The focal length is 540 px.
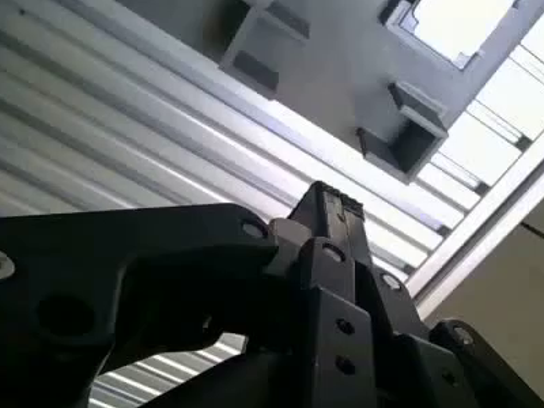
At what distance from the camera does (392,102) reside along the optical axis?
0.33 metres

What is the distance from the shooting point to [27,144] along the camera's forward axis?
35.7 centimetres

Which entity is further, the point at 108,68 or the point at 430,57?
the point at 108,68

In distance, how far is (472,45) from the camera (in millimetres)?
294

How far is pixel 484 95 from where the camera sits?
32.7 centimetres

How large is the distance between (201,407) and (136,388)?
42.1 cm

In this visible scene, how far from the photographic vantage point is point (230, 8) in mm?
307

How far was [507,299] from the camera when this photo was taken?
1.39 metres

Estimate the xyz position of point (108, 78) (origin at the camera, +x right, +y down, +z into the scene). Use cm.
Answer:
(-9.8, -7.5, 33.5)

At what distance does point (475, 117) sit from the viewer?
335mm

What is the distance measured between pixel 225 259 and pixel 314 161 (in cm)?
26.0

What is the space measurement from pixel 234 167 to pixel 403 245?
5.22 inches

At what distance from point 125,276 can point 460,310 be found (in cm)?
147.1

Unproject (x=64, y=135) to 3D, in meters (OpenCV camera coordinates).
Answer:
(-0.131, -0.043, 0.353)

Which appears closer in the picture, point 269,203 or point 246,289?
point 246,289

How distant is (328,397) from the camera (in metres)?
0.07

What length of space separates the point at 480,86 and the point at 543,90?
4.3 cm

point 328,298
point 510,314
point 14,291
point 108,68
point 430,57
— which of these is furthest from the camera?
point 510,314

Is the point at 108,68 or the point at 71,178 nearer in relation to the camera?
the point at 108,68

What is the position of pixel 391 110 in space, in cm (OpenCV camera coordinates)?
(7.3, -5.7, 32.9)

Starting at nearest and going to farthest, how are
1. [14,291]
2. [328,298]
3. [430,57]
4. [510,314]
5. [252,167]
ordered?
[14,291], [328,298], [430,57], [252,167], [510,314]

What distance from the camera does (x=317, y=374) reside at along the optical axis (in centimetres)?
7.5
